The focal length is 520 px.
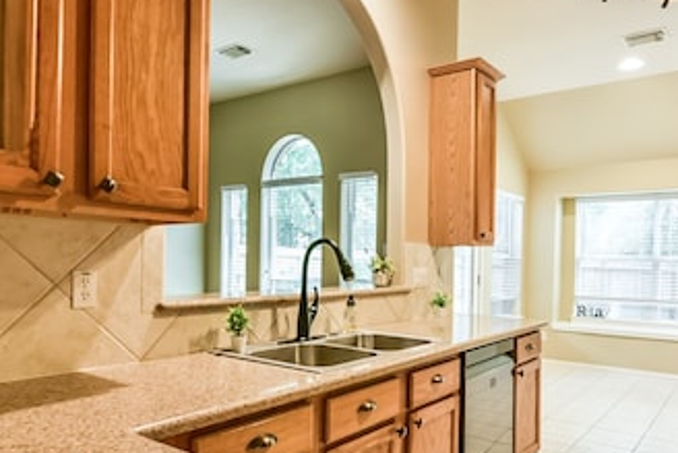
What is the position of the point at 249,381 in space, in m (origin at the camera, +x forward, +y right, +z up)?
(1.55, -0.26, -0.47)

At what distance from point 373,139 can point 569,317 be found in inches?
139

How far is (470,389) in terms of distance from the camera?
89.4 inches

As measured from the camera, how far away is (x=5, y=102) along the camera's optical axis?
70cm

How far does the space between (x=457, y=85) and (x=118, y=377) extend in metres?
2.57

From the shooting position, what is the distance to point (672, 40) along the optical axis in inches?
163

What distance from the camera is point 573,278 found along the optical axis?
6317 millimetres

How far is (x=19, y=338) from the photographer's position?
156 centimetres

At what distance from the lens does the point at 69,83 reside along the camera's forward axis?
139 centimetres

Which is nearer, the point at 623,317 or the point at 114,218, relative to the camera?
the point at 114,218

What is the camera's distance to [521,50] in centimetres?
456

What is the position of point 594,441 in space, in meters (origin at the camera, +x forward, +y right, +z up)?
(3.48, 1.86, -1.56)

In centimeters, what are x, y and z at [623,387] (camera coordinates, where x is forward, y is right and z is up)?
(493, 293, -166)

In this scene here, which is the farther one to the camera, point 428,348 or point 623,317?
point 623,317

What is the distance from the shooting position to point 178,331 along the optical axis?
1942mm

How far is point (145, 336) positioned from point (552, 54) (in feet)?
13.9

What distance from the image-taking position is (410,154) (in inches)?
125

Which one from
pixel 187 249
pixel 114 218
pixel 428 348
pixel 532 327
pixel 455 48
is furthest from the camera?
pixel 187 249

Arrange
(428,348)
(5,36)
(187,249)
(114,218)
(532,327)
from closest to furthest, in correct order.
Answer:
1. (5,36)
2. (114,218)
3. (428,348)
4. (532,327)
5. (187,249)

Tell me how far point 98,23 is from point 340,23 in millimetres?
3144

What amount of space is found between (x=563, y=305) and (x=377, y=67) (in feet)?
15.1

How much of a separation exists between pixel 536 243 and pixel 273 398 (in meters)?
5.83

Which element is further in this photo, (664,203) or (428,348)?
(664,203)
